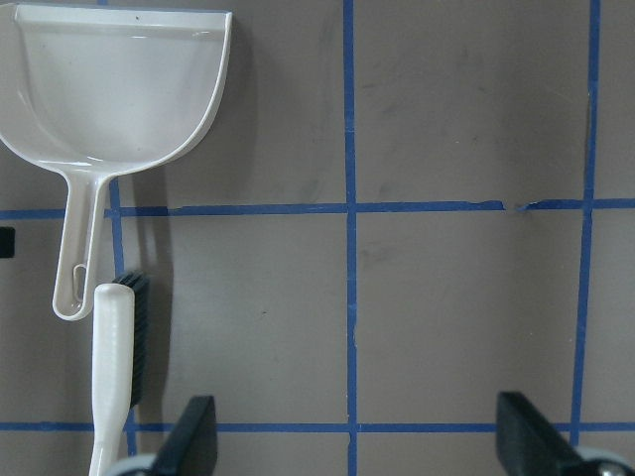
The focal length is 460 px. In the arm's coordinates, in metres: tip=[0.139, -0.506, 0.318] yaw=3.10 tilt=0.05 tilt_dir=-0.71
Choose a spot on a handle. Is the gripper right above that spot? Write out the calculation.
Handle: at (73, 292)
Where the gripper would land: (345, 275)
Gap right in the picture ~ -0.246 m
Gap up in the picture ~ -0.002 m
Picture right, in the arm's axes = (cos(yaw), sin(yaw)) = (cos(3.10), sin(3.10)) = (-0.999, 0.042)
Picture up, in the arm's axes = (-sin(yaw), cos(yaw)) = (-0.042, -0.999)
Move = gap right * picture right + gap up * picture up = -0.246 * (-0.999, 0.042) + (-0.002) * (-0.042, -0.999) = (0.246, -0.008) m
Target = tip + move = (0.139, -0.506) + (0.246, -0.008) = (0.385, -0.514) m
Length of the move = sqrt(0.246**2 + (-0.008)**2) = 0.246 m
Lined up (within 0.02 m)? 0.246 >= 0.02, so no
